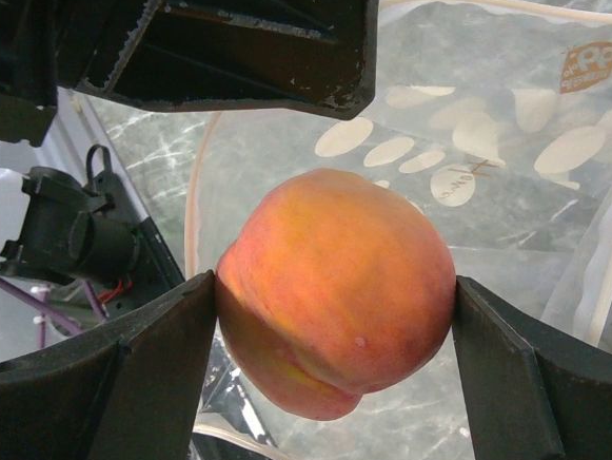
The camera depth at the point at (46, 68) is 6.5 cm.
The range from the camera to the orange-red round fruit at (338, 253) is 11.9 cm.
When the point at (489, 417) and the point at (159, 155) are compared by distance to the camera, the closer is the point at (489, 417).
